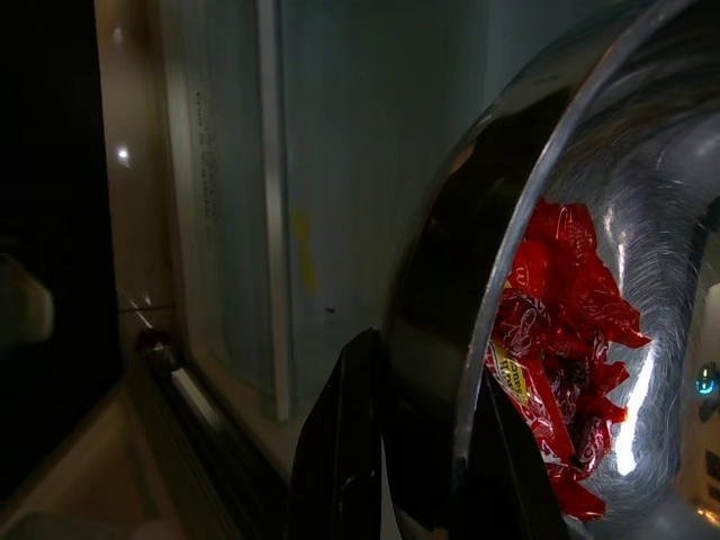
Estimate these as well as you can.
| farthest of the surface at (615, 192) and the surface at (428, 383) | the surface at (615, 192) |
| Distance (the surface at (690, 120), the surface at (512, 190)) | 0.100 meters |
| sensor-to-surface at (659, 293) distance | 0.154 meters |
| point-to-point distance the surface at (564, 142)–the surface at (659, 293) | 0.118 meters |
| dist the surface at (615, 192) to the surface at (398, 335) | 0.101 meters |
